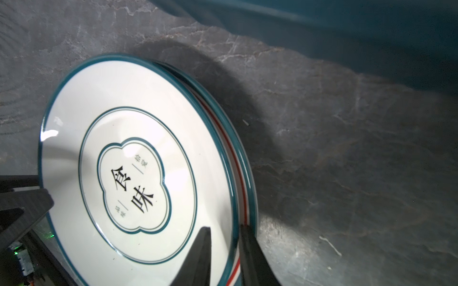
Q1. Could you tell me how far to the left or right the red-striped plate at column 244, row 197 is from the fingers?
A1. right 1.3 cm

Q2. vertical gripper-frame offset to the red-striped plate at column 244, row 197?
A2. up 1.9 cm

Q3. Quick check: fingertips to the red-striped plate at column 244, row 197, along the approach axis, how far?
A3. 0.7 cm

